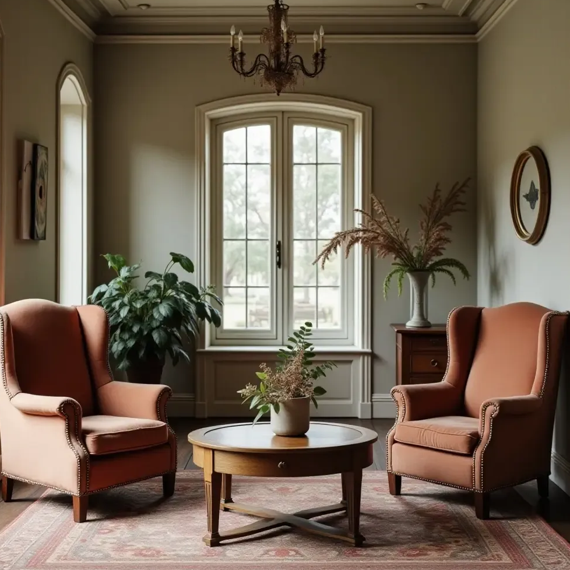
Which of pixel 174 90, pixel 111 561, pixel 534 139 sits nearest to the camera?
pixel 111 561

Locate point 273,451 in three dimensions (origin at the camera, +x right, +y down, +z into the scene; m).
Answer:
(-0.05, 0.71, 3.34)

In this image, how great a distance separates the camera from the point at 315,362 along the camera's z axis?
6334 mm

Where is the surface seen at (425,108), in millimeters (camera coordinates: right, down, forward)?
(1131, -1421, 6304)

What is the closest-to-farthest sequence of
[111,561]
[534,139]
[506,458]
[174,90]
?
[111,561]
[506,458]
[534,139]
[174,90]

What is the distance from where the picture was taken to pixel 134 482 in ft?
13.3

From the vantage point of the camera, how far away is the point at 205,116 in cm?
632

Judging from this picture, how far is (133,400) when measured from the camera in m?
4.30

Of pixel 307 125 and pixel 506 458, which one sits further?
pixel 307 125

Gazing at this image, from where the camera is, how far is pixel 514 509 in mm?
3986

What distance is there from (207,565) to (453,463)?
1393 mm

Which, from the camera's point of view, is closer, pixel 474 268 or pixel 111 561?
pixel 111 561

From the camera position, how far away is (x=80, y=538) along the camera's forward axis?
3.52m

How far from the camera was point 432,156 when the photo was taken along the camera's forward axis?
6309 mm

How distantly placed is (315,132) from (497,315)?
2.62 m

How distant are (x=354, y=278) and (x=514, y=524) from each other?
3074mm

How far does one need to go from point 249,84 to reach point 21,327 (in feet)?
9.91

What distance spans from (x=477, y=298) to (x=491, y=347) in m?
1.79

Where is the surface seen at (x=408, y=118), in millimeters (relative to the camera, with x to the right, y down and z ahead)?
(991, -1338, 6306)

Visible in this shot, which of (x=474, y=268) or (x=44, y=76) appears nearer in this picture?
(x=44, y=76)

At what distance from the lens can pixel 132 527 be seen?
3673mm

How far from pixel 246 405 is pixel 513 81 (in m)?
3.24

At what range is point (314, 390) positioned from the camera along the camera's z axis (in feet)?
12.2
